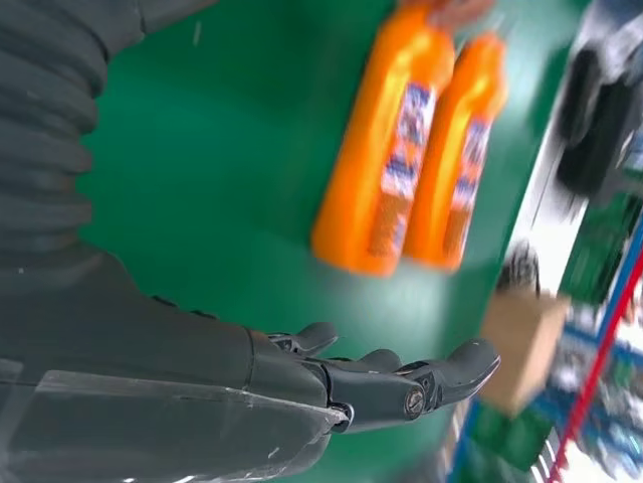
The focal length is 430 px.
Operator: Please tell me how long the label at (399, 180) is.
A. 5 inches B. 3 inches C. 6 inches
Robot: C
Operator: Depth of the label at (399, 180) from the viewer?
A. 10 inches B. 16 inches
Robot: B
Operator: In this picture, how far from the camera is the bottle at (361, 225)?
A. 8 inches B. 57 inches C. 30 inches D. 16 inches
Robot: D
